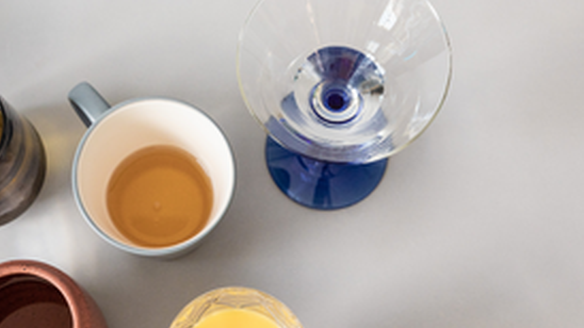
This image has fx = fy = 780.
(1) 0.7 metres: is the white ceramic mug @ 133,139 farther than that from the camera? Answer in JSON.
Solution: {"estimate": false}
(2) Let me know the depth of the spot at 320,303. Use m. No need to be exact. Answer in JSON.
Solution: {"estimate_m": 0.45}
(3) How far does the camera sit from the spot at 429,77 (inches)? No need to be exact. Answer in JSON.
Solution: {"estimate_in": 16}
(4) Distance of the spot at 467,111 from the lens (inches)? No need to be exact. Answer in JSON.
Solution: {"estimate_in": 18}
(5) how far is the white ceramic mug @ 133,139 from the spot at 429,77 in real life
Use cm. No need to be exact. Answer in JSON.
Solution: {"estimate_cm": 16}
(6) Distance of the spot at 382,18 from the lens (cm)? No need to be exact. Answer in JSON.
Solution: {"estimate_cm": 41}
